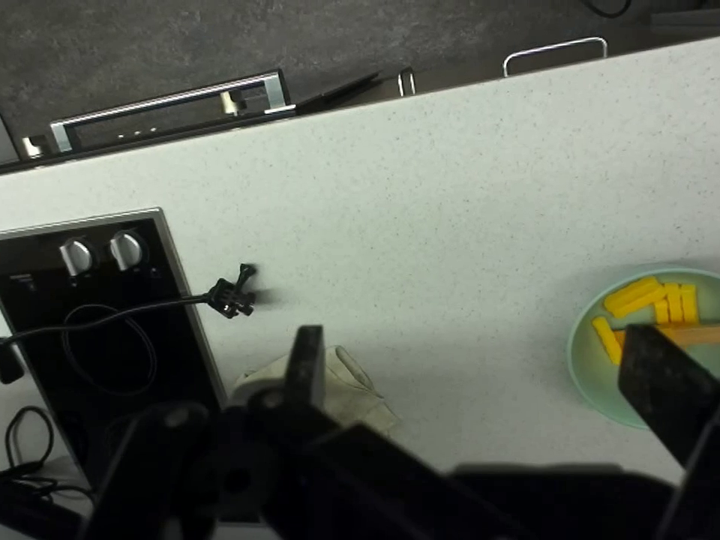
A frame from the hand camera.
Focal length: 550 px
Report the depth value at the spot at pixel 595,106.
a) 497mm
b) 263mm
a)
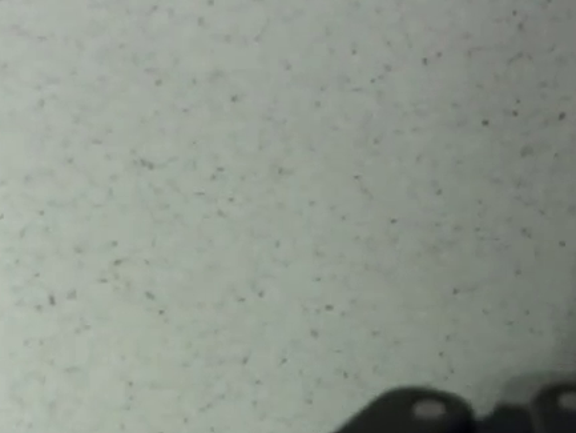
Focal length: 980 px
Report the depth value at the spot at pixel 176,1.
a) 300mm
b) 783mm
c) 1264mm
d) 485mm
a)
